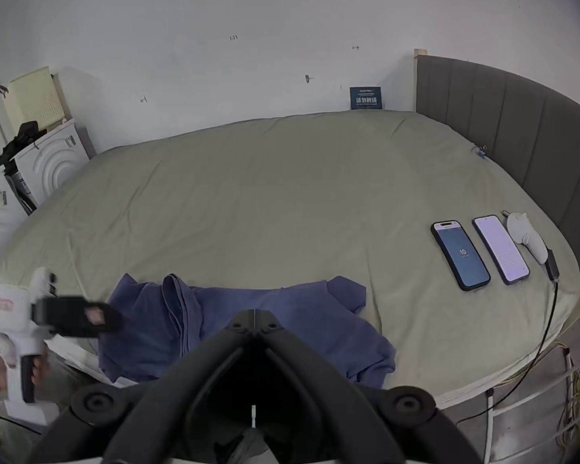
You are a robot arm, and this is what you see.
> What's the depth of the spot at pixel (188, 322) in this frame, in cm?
25.0
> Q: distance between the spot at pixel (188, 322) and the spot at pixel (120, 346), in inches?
3.9
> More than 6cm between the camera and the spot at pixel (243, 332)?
yes
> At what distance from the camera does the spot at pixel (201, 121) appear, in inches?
44.2
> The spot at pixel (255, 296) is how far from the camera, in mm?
302
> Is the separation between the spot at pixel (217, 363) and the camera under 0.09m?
yes
